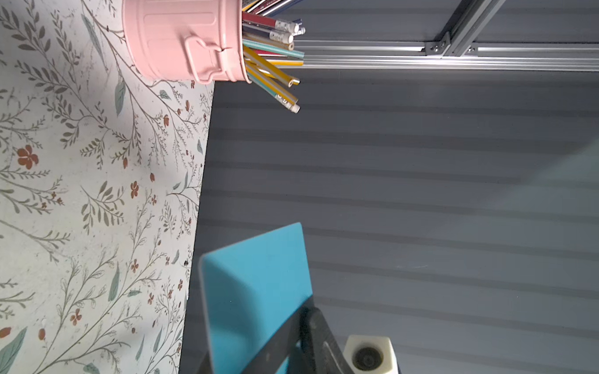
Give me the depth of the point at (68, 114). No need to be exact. Around 8 inches.
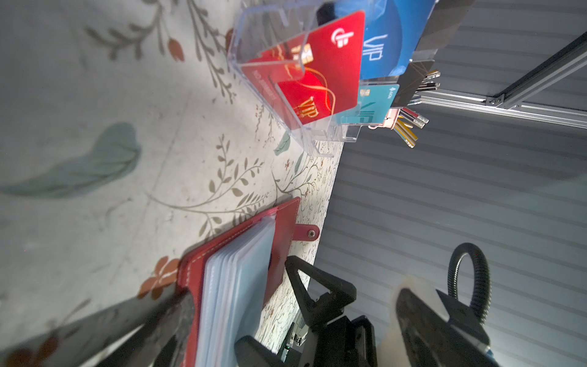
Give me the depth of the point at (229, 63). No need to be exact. Around 3 inches.
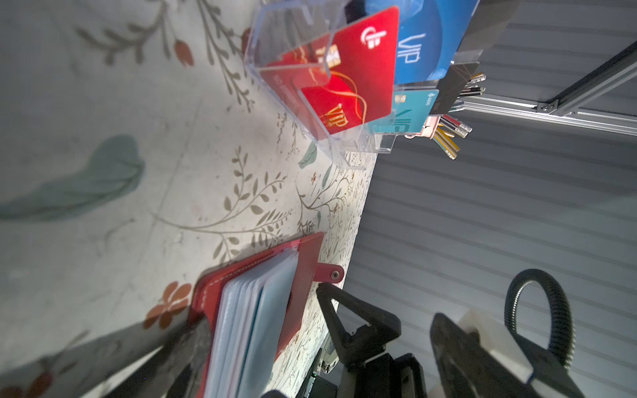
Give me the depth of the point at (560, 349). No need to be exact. Around 5 inches.
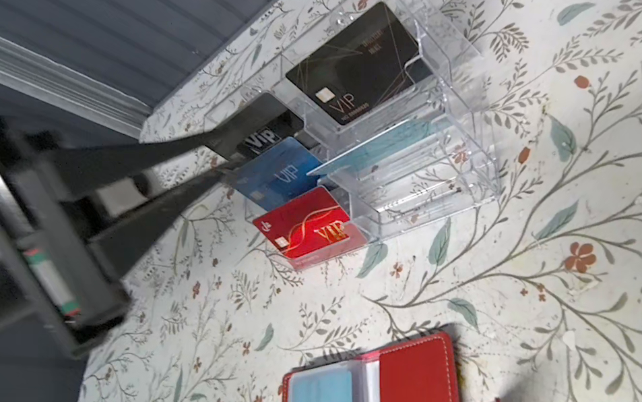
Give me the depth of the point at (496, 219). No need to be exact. Around 10 inches.
